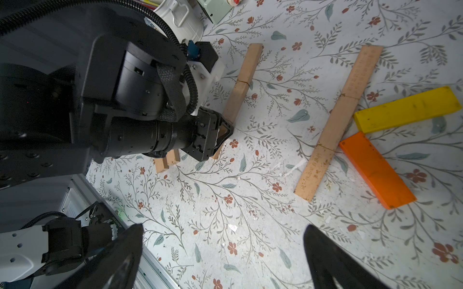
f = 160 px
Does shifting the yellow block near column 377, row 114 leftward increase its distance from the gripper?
no
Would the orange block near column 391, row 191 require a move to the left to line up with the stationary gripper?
yes
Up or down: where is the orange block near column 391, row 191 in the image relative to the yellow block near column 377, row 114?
down
